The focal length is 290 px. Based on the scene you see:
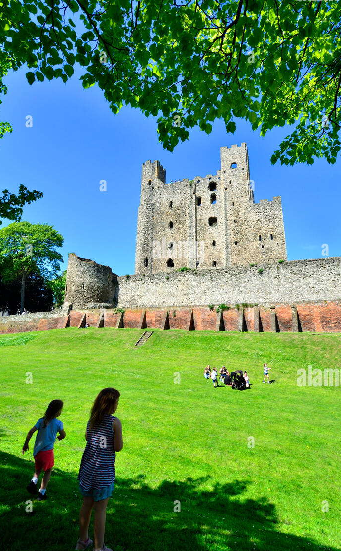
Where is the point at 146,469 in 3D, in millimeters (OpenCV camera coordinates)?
(-545, 4440, 6714)

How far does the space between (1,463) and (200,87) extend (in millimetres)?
7728

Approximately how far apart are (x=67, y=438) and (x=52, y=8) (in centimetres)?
927

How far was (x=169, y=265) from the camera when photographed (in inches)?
1758

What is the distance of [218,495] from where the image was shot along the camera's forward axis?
19.1ft

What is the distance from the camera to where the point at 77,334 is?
30784 millimetres

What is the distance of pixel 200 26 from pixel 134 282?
33.3m

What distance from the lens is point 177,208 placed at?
46.4 meters

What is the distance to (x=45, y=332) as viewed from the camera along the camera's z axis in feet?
109

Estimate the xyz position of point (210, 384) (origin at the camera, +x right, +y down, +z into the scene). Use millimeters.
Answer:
(2283, 6086, 16249)

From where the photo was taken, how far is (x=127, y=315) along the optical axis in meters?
33.3

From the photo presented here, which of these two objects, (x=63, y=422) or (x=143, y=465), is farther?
(x=63, y=422)

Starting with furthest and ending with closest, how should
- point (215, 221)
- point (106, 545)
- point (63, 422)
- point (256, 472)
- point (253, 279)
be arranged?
point (215, 221) > point (253, 279) > point (63, 422) > point (256, 472) > point (106, 545)

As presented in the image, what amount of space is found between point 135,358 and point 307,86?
19874 millimetres

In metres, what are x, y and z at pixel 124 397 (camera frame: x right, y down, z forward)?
(-1.94, 5.20, 12.46)

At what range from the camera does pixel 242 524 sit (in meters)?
4.81

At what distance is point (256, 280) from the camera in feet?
99.9

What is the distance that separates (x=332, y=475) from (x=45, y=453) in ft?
21.7

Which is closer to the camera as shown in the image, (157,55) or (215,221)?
(157,55)

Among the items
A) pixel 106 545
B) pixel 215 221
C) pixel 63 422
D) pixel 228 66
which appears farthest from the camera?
pixel 215 221

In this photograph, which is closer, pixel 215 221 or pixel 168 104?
pixel 168 104

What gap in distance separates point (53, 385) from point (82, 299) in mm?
26529

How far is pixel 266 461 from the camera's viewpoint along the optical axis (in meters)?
7.40
